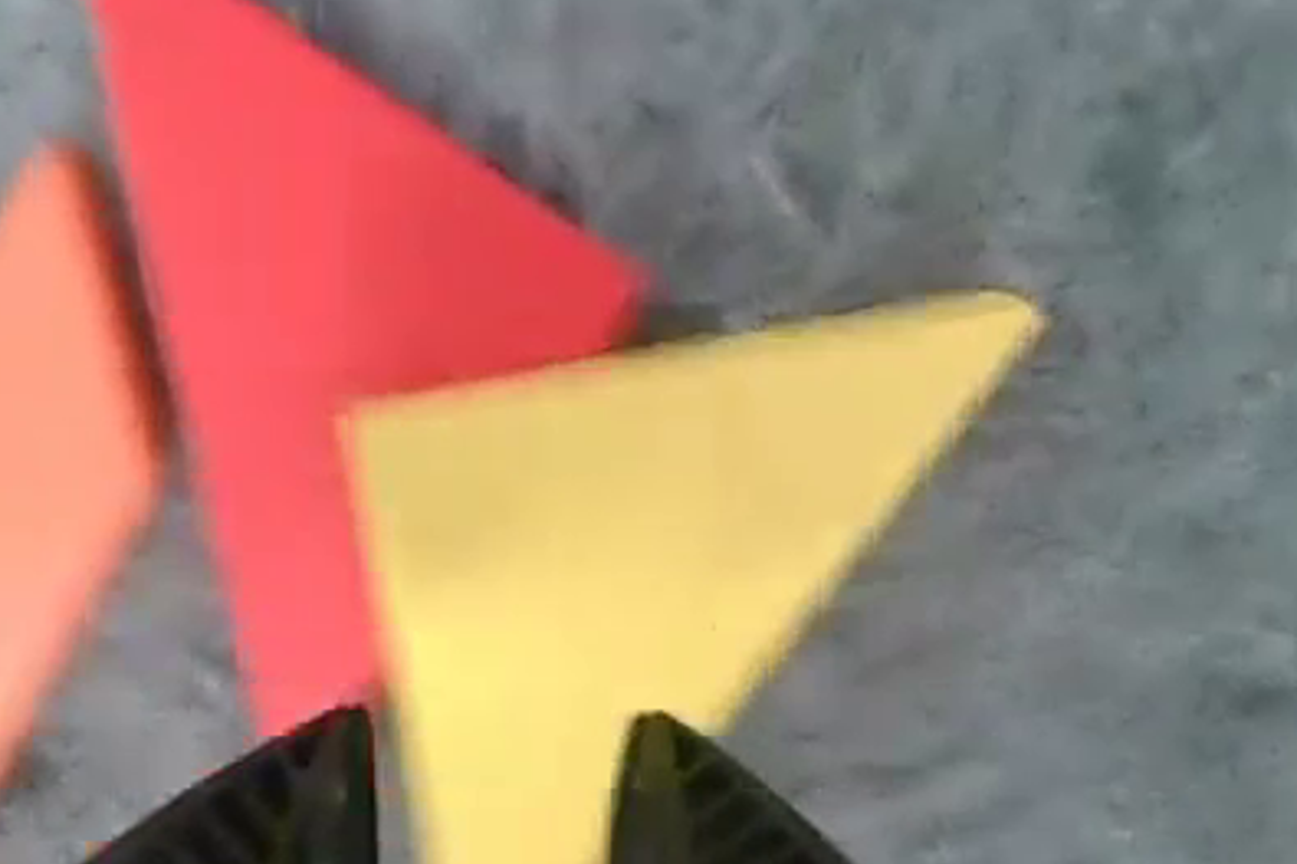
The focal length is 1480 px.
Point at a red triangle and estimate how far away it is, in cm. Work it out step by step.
Location: (339, 261)
Opposite edges: (156, 313), (555, 214)
Size in pixels = √((555 - 156)² + (313 - 214)²) = 411 px
Real size ≈ 4.2 cm
Depth = focal length × real size / size in pixels = 1480 × 4.2 / 411 = 15.1 cm
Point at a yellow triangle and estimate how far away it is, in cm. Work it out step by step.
Location: (602, 540)
Opposite edges: (414, 396), (762, 670)
Size in pixels = √((762 - 414)² + (670 - 396)²) = 443 px
Real size ≈ 4.4 cm
Depth = focal length × real size / size in pixels = 1480 × 4.4 / 443 = 14.7 cm
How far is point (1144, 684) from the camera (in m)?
0.16
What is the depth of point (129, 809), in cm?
17.1
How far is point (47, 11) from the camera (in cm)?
15.4
